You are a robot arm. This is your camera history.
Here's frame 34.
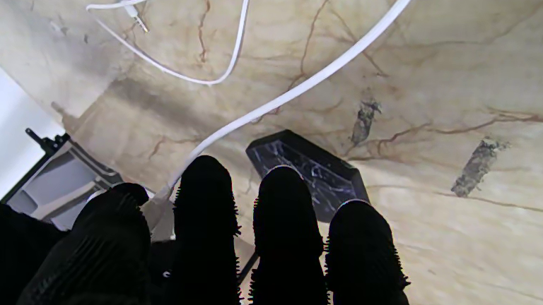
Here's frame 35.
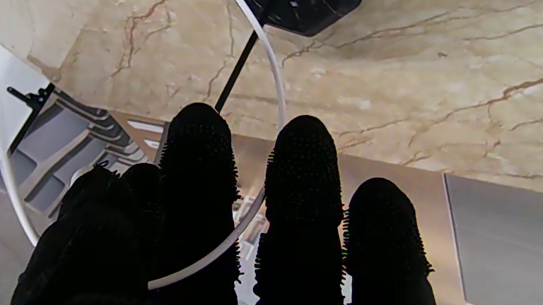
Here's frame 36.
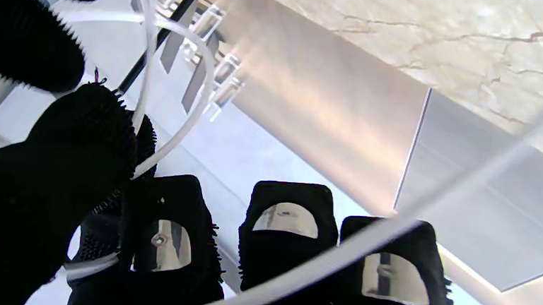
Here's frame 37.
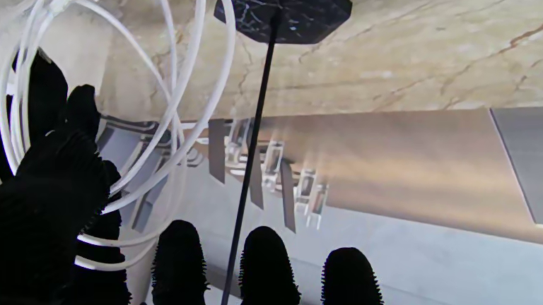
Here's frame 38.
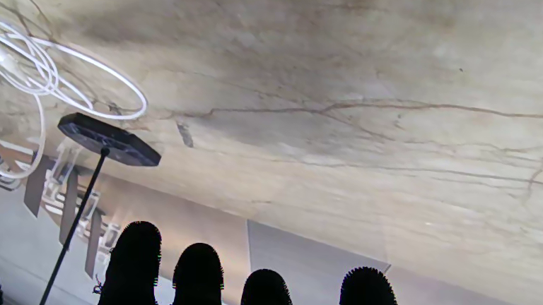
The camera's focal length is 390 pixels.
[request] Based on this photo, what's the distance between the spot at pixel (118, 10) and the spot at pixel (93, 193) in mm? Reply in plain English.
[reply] Just about 610 mm.
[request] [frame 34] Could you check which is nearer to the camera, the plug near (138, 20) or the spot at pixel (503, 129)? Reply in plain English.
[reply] It's the spot at pixel (503, 129).
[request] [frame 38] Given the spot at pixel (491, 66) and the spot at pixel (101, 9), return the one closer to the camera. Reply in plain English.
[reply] the spot at pixel (491, 66)
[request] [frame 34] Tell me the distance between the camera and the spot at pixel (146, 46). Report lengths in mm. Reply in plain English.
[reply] I'd say 282 mm.
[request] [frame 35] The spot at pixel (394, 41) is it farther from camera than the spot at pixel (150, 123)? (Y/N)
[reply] N
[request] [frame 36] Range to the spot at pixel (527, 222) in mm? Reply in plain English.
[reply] The depth is 404 mm.
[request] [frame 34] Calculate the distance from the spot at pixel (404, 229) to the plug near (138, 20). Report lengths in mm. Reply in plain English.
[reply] About 231 mm, straight-line.
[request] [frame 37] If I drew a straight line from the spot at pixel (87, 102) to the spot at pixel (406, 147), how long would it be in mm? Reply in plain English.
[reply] About 420 mm, straight-line.
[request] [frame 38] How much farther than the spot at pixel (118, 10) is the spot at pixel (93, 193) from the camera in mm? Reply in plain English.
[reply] Looks like 530 mm.
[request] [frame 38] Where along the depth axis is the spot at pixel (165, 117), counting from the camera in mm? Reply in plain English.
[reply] About 243 mm.
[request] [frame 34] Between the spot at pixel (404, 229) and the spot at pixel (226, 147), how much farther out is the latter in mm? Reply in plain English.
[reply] The spot at pixel (226, 147) is 67 mm farther back.
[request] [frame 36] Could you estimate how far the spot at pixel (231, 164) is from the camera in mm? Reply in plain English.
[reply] Looks like 494 mm.
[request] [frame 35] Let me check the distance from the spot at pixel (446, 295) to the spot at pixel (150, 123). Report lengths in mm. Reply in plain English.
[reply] 577 mm
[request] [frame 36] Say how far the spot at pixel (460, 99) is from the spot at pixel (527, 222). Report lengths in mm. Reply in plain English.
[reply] Somewhere around 131 mm.
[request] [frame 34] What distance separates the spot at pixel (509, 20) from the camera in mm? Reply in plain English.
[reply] Looks like 137 mm.
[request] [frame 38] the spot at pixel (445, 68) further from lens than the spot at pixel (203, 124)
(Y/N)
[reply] N
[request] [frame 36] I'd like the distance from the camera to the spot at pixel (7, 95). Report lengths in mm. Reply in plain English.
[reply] About 702 mm.
